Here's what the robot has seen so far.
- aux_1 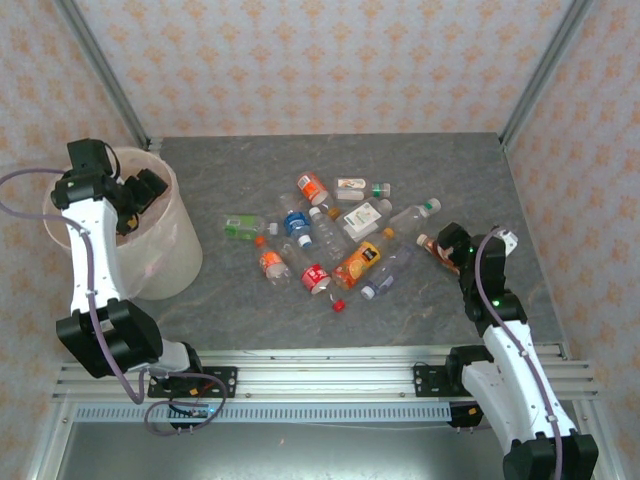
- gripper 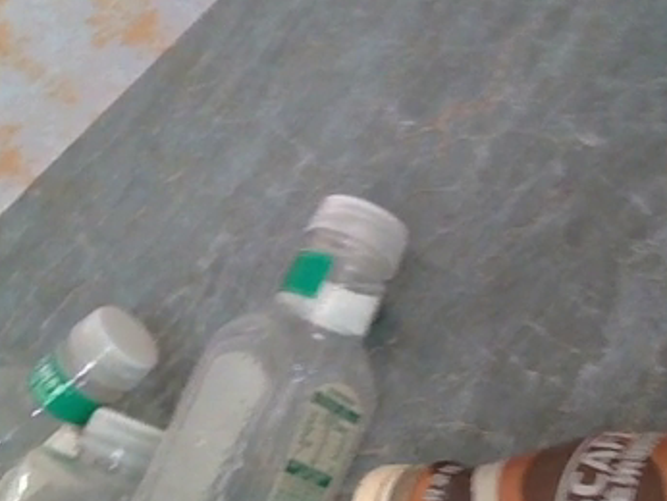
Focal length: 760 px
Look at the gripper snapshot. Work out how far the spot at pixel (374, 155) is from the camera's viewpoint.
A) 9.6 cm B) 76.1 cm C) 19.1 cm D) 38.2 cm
D) 38.2 cm
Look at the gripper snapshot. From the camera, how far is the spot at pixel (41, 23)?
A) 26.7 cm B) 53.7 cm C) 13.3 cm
B) 53.7 cm
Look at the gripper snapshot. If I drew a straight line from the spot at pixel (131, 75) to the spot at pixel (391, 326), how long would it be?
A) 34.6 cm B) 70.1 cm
A) 34.6 cm
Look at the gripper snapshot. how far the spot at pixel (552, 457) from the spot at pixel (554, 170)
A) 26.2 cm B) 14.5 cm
B) 14.5 cm
